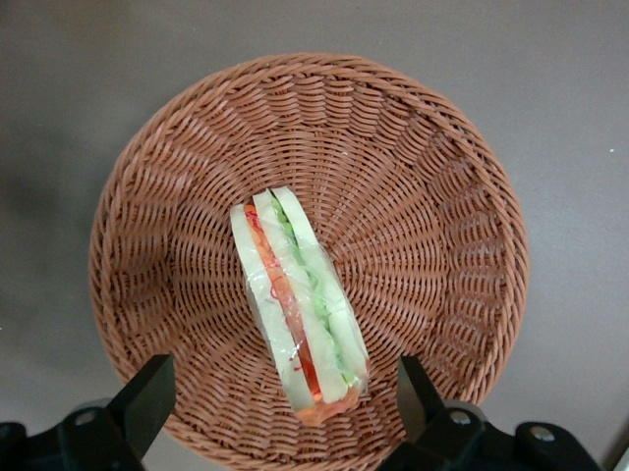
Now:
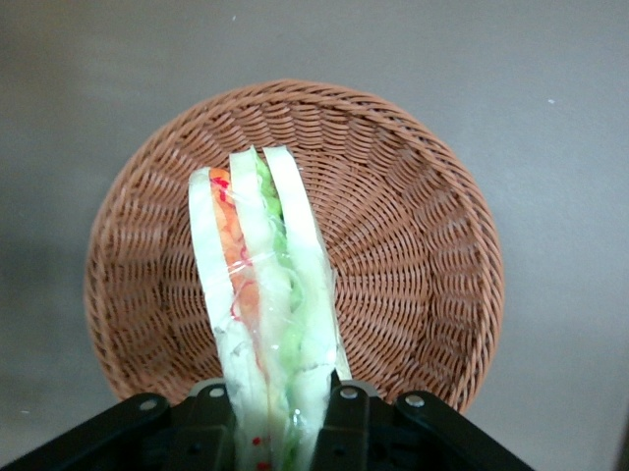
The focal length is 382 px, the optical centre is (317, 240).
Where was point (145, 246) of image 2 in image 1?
[165, 192]
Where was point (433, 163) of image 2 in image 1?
[486, 184]
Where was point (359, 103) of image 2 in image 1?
[427, 102]
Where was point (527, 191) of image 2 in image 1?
[561, 234]
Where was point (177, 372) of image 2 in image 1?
[167, 327]
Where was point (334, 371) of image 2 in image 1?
moved
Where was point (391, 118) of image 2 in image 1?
[456, 126]
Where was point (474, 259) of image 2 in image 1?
[497, 290]
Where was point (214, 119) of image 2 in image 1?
[273, 78]
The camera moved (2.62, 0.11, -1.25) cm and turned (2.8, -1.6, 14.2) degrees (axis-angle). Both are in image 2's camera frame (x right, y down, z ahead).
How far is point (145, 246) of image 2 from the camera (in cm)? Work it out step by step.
In image 1: (165, 192)
Lens distortion: small
Without the rotation = (165, 192) rotated by (-2.8, 1.6, -14.2) degrees = (173, 248)
Parallax in x = 173 - 145 = 28 px
Pixels from centre = 173 - 317 = -144 px
Depth = (focal length * move right - pixels from centre * move ahead) / parallax = (382 * 2.62 - (-144) * (-1.25)) / 28 = (1000.84 - 180) / 28 = 820.84 / 28 = 29.3 cm
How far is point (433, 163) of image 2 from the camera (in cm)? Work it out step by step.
In image 1: (486, 184)
Lens distortion: small
Without the rotation = (486, 184) rotated by (-2.8, 1.6, -14.2) degrees = (481, 161)
Parallax in x = 481 - 433 = 48 px
Pixels from centre = 481 - 317 = 164 px
Depth = (focal length * move right - pixels from centre * move ahead) / parallax = (382 * 2.62 - 164 * (-1.25)) / 48 = (1000.84 - (-205)) / 48 = 1205.84 / 48 = 25.1 cm
